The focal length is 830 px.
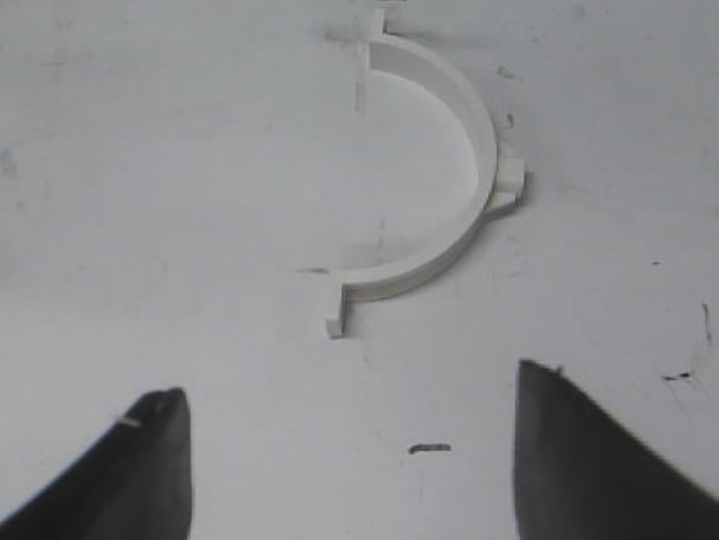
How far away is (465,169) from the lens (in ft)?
1.19

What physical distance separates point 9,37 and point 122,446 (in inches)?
13.97

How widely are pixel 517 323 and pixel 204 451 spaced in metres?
0.13

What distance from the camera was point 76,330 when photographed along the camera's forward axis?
33.5 centimetres

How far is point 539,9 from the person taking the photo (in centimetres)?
39.4

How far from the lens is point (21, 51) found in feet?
1.28

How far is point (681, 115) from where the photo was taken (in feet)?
1.21

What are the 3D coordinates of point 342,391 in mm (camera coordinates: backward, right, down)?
(-323, -7, 47)

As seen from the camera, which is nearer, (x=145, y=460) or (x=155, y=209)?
(x=145, y=460)

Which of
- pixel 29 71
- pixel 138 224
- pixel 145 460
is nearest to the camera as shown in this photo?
pixel 145 460

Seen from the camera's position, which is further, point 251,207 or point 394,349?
point 251,207

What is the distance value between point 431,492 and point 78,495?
23.6 centimetres

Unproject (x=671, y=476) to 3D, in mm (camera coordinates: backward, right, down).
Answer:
(-88, 32, 21)

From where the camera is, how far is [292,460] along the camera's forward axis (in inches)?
12.34

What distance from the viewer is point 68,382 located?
0.33m

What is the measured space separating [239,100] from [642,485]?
12.59 inches

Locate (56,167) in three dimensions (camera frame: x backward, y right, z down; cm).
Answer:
(-36.4, -13.4, -4.6)

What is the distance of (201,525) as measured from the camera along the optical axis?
0.30m

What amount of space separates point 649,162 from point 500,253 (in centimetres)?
7.9

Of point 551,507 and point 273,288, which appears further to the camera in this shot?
point 273,288

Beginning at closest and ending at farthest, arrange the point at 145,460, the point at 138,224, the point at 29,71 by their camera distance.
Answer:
the point at 145,460, the point at 138,224, the point at 29,71

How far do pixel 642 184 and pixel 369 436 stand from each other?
0.519 ft

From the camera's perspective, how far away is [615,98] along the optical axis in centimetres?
37.3
